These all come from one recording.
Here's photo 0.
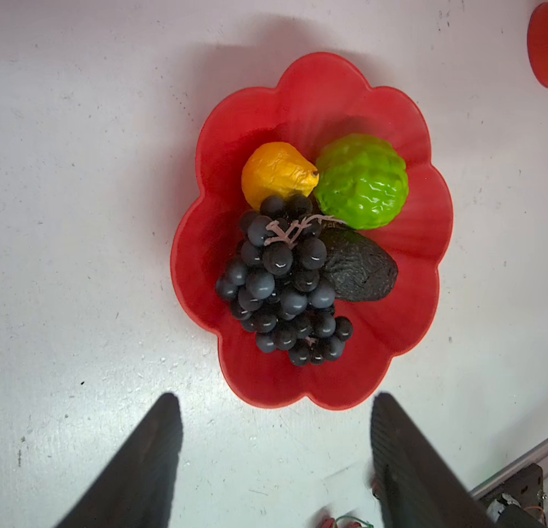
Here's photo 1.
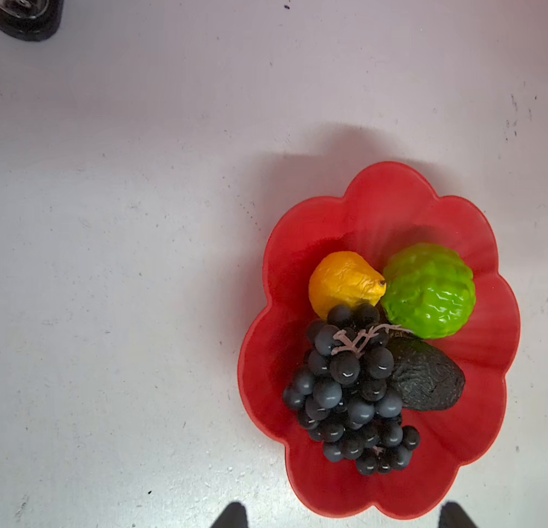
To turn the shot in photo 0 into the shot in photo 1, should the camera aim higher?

yes

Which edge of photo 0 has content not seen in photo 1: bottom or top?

bottom

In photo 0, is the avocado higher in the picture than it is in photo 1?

yes

